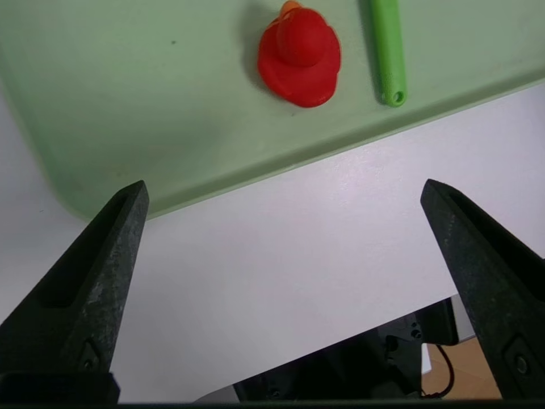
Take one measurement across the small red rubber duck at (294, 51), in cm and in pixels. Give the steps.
Real size ≈ 4.6 cm
Edge pixels: (262, 36), (337, 73)
Apparent size = √((337 − 262)² + (73 − 36)²) = 84 px
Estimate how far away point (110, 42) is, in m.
0.196
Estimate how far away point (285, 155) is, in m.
0.229
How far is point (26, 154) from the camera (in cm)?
20.3
